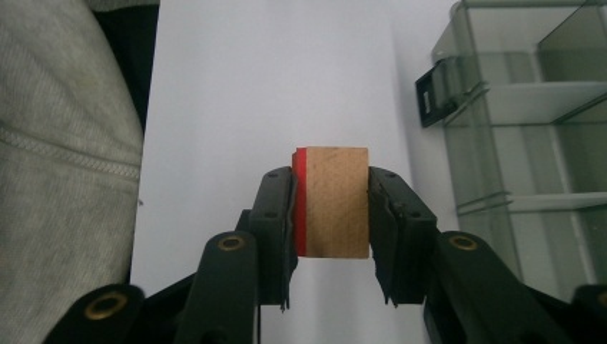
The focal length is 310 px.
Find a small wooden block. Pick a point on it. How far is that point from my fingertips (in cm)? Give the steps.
Where the fingertips would meet: pixel (327, 190), depth ≈ 11.2 cm
Small wooden block: pixel (331, 230), depth ≈ 9.1 cm
Ahead = object depth − fingertip depth = 9.1 − 11.2 = -2.1 cm
Right of the fingertips ≈ 0.0 cm
Down from the fingertips ≈ 1.1 cm
Distance = √(ahead² + right² + down²) = √((-2.1)² + 0.0² + 1.1²) = 2.4 cm
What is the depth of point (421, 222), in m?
0.07
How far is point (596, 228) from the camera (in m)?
0.15
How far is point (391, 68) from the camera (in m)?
0.18
